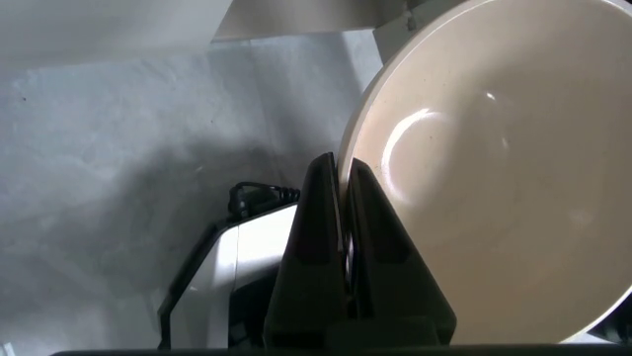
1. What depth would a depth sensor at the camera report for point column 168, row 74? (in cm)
63.6 cm
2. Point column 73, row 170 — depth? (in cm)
59.3 cm
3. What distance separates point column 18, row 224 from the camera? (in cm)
57.2 cm
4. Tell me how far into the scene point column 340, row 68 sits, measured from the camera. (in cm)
78.3 cm
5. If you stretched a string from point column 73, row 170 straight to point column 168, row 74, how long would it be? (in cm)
25.3 cm
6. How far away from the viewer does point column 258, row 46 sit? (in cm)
69.7 cm
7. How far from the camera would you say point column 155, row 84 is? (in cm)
62.9 cm
